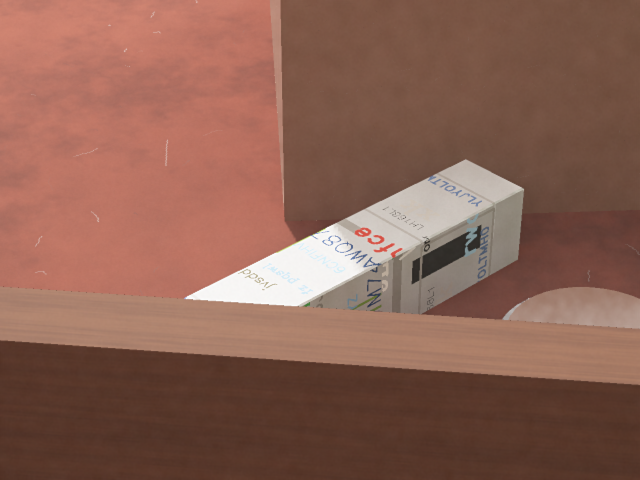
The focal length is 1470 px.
Euclidean the surface at (112, 77)–the surface at (233, 428): 0.63 meters
the surface at (628, 250) observed depth: 0.76 meters
depth separation the surface at (302, 457) to the surface at (112, 77): 0.60 meters
nearest to cam (the surface at (233, 428)|the surface at (539, 297)): the surface at (233, 428)
depth reading for the surface at (552, 90): 0.75 meters
the surface at (630, 476) depth estimate: 0.32 meters
